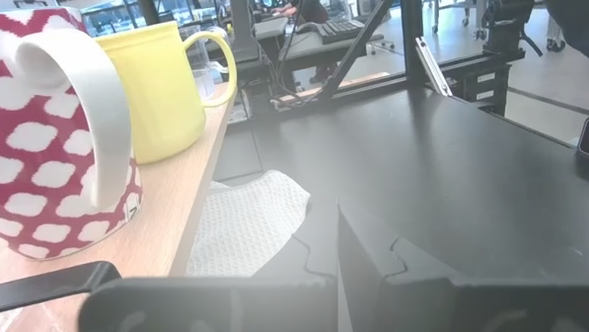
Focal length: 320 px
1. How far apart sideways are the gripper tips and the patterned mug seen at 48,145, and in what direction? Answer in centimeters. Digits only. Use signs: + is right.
-11.6
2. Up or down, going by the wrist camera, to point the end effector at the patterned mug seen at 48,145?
up
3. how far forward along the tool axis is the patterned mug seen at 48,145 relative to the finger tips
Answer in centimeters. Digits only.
2.6
